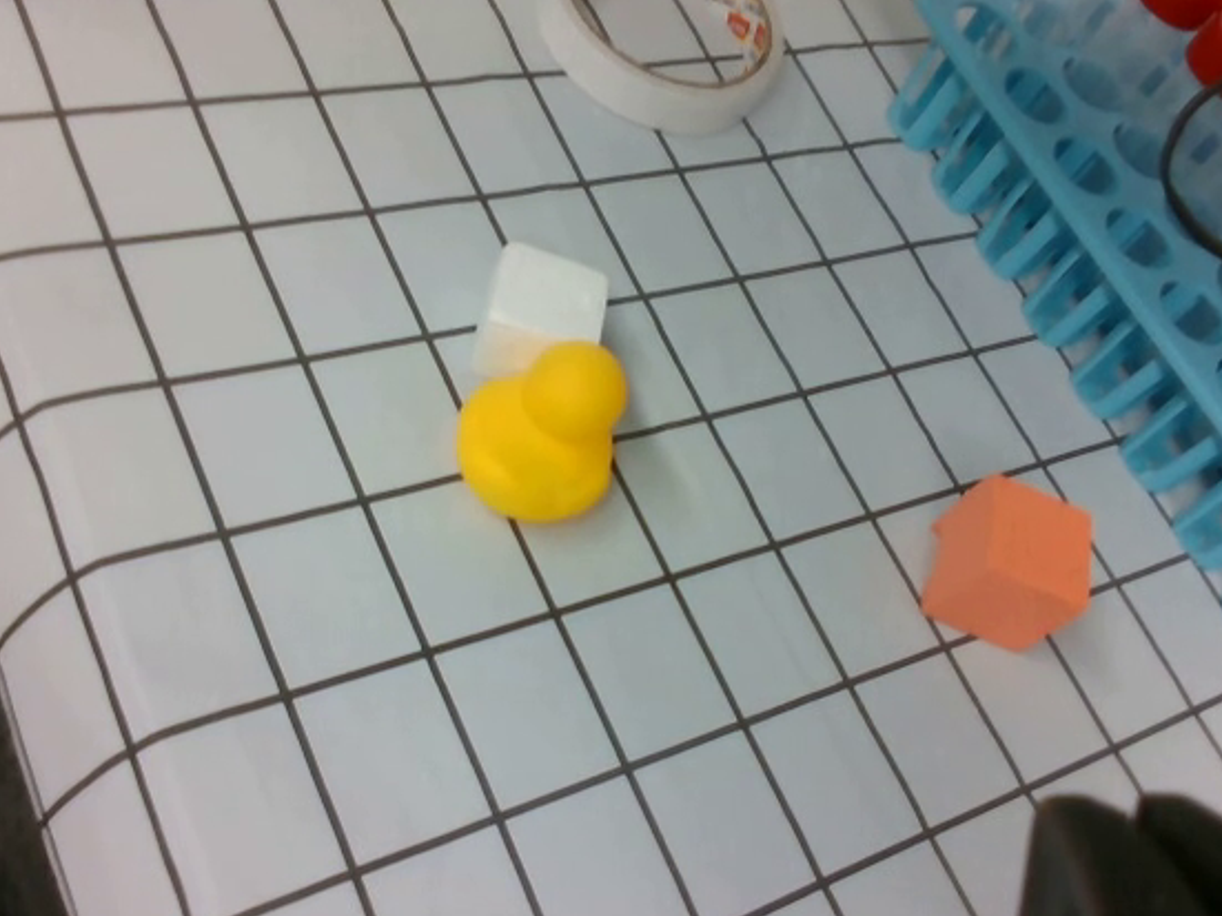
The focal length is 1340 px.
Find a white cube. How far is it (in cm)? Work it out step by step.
Pixel: (544, 300)
Opposite edges: (487, 307), (601, 337)
Span in pixels = sqrt((601 - 487)**2 + (337 - 307)**2) = 118 px
Physical span ~ 3.5 cm
Distance = focal length * physical span / span in pixels = 1340 * 3.5 / 118 = 39.7 cm
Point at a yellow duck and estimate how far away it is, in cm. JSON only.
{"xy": [544, 438], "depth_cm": 38.1}
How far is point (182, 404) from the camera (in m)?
0.374
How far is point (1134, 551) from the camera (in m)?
0.476
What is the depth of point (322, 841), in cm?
33.3
